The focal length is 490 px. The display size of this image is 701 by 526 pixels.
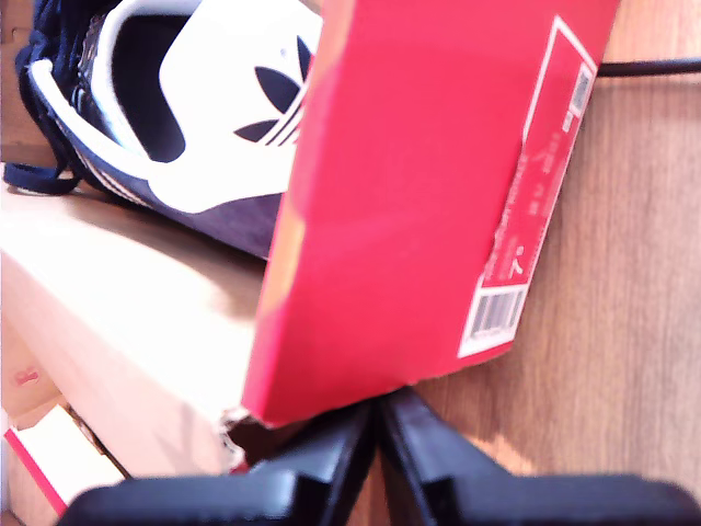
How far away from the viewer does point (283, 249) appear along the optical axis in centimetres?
7.7

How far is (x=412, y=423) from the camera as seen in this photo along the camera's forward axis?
9.6 centimetres

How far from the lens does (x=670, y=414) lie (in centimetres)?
14.7

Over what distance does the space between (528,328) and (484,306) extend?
51mm

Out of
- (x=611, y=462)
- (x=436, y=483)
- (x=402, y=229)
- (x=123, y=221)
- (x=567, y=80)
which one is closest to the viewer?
(x=436, y=483)

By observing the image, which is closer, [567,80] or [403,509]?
[403,509]

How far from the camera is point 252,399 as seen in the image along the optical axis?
0.081 meters

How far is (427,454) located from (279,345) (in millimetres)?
32

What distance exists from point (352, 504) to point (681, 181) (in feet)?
0.415

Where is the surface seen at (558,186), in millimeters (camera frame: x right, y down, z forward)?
(57, -25, 146)

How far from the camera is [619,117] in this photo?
152 mm

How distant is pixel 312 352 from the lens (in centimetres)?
8.4

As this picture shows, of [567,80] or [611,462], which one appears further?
[611,462]

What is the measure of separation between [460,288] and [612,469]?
0.092 metres

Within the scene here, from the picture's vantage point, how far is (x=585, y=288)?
0.160 metres

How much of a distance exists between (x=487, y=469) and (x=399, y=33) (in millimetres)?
70

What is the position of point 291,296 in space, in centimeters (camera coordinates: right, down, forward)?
(-1.1, 0.4, 7.7)

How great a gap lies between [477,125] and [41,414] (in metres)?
0.395

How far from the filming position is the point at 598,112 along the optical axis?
0.509 ft

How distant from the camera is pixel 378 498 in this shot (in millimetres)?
216

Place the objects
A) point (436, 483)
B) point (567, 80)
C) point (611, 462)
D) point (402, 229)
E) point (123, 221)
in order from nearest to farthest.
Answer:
point (436, 483) → point (402, 229) → point (567, 80) → point (611, 462) → point (123, 221)

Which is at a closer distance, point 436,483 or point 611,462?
point 436,483

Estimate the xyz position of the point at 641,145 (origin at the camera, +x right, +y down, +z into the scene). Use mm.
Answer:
(83, -38, 148)
